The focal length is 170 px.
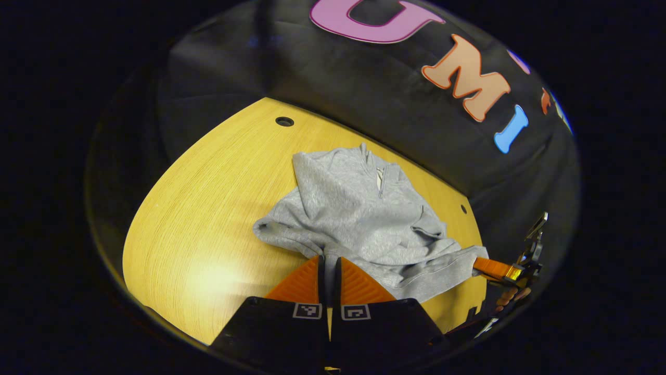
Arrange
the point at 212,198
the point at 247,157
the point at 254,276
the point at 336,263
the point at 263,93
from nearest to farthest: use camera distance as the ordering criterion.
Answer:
the point at 336,263 < the point at 254,276 < the point at 212,198 < the point at 247,157 < the point at 263,93

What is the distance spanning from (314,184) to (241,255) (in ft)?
0.530

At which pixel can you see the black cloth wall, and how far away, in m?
(364, 94), 0.350 m

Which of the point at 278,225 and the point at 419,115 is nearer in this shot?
the point at 278,225

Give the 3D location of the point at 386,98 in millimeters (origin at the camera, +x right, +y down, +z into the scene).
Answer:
(139, -270, 353)

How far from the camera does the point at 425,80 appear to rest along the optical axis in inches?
11.03

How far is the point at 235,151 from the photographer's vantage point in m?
0.284

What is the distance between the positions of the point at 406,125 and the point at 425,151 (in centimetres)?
13.5

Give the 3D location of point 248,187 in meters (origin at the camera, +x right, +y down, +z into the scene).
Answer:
(-0.140, -0.006, 0.252)

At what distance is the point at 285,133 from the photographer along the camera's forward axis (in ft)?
1.232

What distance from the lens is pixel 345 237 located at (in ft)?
0.706

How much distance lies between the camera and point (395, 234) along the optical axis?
10.72 inches

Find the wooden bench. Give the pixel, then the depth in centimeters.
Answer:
(208, 209), 19.9 centimeters

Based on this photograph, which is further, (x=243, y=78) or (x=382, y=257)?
(x=243, y=78)

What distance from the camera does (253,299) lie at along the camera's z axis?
2.49 inches

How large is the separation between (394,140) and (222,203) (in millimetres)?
486

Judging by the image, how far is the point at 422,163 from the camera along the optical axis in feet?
1.754

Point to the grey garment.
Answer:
(364, 213)

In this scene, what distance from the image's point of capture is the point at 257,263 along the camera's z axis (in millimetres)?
188

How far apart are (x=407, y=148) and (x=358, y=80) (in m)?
0.284
